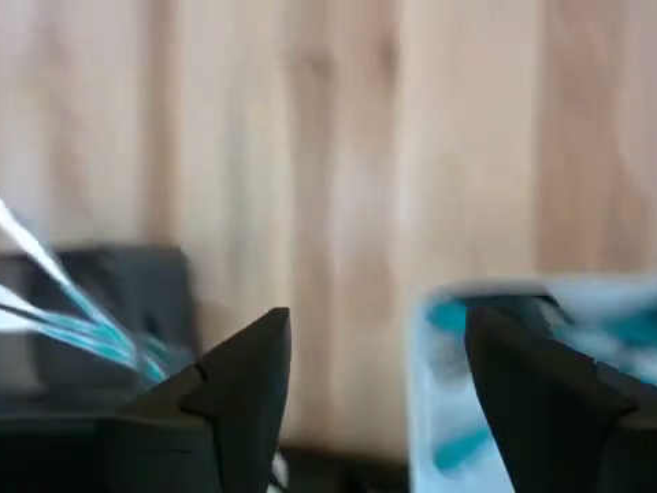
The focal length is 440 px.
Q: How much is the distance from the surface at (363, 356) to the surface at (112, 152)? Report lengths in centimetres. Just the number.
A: 26.5
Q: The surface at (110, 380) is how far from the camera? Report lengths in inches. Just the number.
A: 13.1
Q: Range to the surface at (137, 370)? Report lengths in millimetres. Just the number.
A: 321
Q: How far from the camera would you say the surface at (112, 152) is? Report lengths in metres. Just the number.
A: 0.373
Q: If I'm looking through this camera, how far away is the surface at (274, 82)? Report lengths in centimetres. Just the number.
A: 32.7
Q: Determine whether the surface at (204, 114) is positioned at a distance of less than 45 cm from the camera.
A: yep
